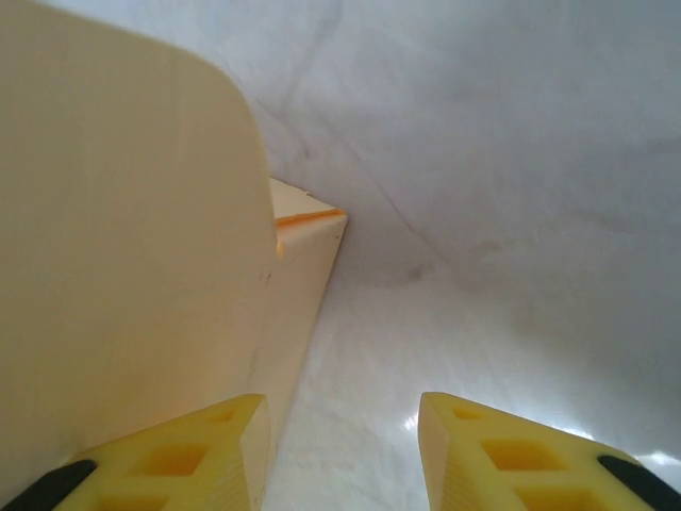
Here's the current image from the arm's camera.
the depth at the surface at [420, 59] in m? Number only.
0.115
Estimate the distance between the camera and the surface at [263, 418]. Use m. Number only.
0.089
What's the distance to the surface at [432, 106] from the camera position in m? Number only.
0.115
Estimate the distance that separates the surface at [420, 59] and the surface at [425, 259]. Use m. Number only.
0.056
